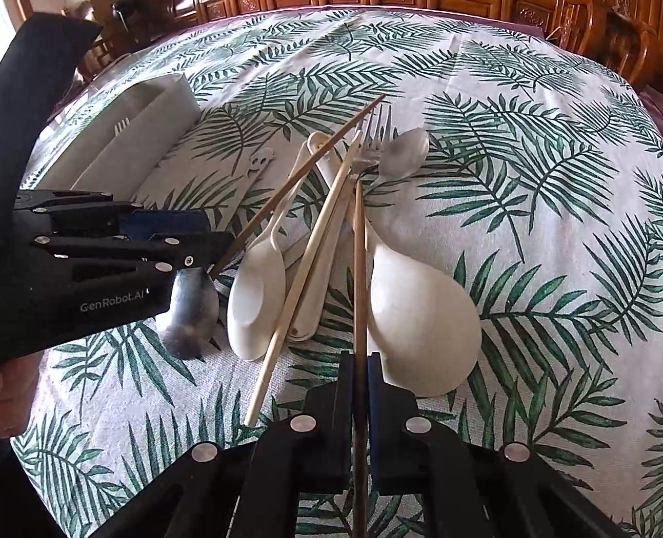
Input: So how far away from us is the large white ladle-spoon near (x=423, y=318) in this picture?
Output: 12.2 cm
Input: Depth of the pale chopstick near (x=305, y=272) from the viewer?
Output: 15.9 cm
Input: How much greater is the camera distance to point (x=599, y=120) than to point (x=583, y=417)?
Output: 11.4 cm
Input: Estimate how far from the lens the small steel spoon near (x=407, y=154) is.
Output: 19.2 cm
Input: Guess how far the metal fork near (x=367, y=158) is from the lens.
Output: 20.3 cm
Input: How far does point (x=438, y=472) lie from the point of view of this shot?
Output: 5.7 cm
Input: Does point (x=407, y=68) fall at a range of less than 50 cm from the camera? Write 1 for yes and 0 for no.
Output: 1
